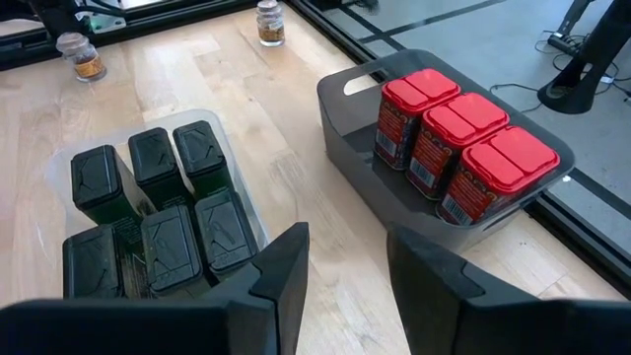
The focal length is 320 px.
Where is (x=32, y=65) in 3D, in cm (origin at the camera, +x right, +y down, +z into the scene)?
(-44.0, -17.4, 48.8)

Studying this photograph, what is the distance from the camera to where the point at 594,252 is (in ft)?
0.870

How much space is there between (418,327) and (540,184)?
0.214m

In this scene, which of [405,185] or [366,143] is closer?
[405,185]

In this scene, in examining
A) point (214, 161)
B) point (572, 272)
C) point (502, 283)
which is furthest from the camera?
point (572, 272)

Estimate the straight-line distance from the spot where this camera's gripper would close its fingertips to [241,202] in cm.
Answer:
12.6

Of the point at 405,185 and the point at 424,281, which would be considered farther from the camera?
the point at 405,185

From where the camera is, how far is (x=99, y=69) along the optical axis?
17.96 inches

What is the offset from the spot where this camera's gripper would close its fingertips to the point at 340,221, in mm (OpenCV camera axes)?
(13, 23, 196)

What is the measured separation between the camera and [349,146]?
289 millimetres

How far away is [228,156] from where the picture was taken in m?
0.273

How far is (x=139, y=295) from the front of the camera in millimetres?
202

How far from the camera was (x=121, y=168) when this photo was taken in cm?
24.7

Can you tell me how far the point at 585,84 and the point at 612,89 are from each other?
396 mm

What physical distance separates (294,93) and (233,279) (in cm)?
39.2

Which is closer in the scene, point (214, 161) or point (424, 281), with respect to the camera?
point (424, 281)

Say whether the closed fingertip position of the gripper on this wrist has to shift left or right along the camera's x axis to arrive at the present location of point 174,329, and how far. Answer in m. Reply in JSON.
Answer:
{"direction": "left", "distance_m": 0.027}

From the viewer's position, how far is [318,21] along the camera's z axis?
52.5cm

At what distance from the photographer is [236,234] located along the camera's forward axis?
20.1cm

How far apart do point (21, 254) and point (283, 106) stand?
30.7cm

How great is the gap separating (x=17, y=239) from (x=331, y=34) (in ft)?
1.543

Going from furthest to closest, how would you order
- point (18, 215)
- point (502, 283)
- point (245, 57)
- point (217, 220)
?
point (245, 57) > point (18, 215) > point (217, 220) > point (502, 283)

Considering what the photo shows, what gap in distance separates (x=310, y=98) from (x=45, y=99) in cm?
36.5

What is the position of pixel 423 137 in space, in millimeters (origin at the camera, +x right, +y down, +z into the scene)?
(95, -36, 283)

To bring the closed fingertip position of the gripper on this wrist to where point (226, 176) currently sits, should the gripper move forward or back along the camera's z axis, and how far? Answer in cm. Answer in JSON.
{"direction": "forward", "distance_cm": 14.3}

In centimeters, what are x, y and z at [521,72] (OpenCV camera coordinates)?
(127.6, -65.9, 196.5)

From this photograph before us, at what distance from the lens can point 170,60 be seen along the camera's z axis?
49.0 cm
